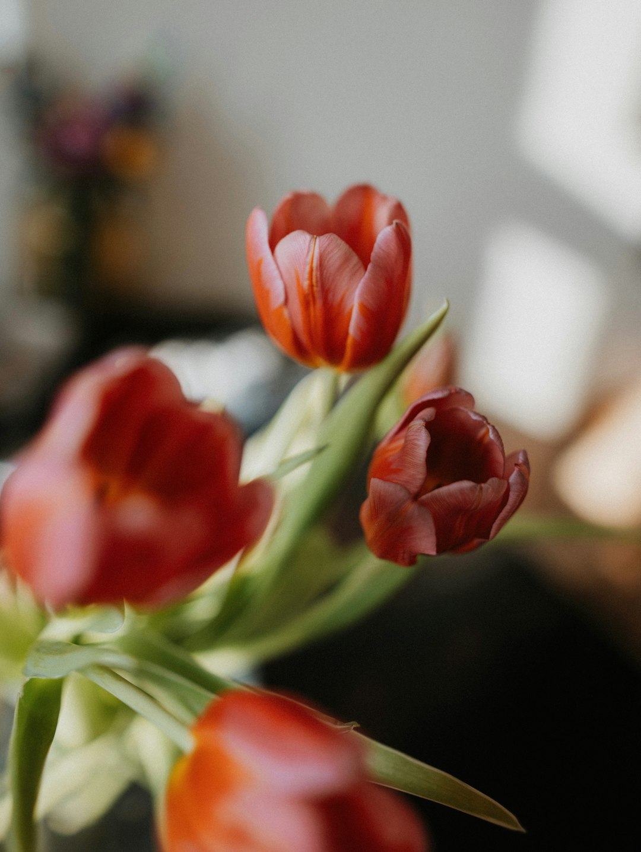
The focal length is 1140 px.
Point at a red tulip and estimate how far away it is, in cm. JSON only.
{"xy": [332, 275], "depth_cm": 33.7}
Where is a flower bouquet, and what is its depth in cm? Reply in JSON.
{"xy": [85, 182], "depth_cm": 199.5}
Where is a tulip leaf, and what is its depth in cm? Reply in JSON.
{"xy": [431, 785], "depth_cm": 31.7}
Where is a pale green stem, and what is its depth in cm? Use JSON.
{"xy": [327, 612], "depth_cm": 44.9}
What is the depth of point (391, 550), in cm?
32.4
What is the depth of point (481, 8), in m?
1.993
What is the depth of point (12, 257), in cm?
225.2
